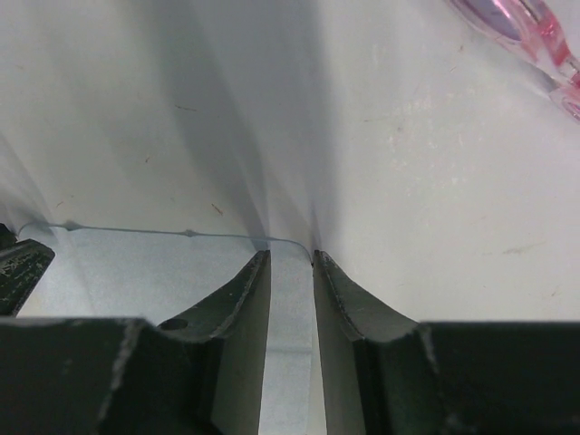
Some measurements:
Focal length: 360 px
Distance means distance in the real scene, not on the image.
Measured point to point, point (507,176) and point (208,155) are 11.4 cm apart.
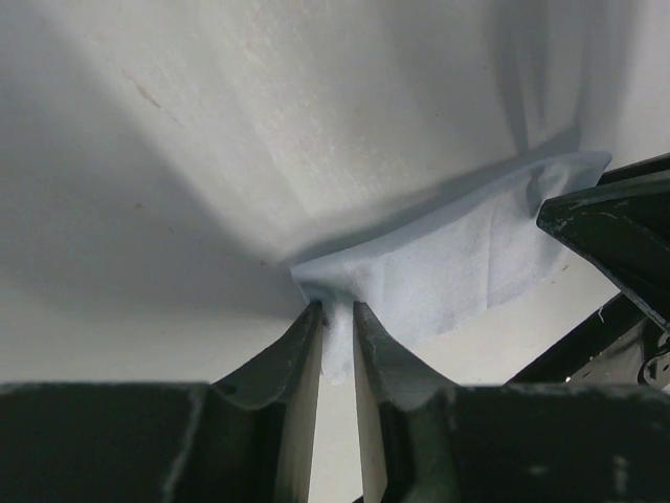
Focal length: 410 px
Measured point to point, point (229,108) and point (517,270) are 14.5 cm apart.
